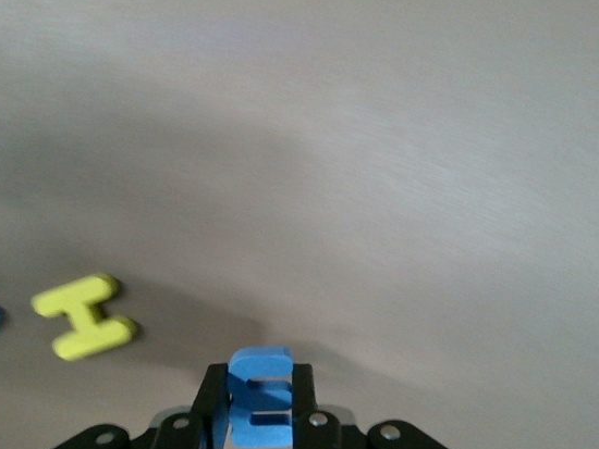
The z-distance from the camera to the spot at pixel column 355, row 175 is 0.18 m.
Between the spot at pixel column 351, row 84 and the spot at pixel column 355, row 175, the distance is 0.04 m.
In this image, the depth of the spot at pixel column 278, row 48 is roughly 0.17 m.
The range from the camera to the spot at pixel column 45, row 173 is 0.17 m.
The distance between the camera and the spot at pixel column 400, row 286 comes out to 0.18 m.
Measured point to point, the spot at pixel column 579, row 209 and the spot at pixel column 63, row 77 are 0.22 m apart.
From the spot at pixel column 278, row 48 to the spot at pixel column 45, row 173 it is 0.11 m.
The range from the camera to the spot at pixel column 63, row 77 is 0.16 m.
